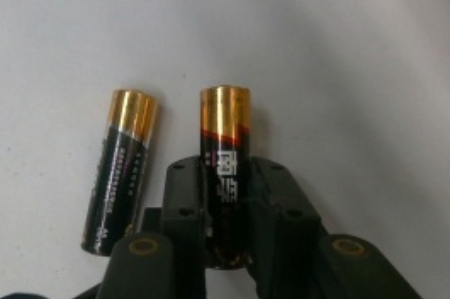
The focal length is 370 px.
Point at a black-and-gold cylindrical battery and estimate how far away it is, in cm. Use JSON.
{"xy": [131, 114], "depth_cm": 10.9}
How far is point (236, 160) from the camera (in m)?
0.087
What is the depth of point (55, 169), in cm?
11.9
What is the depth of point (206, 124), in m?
0.088
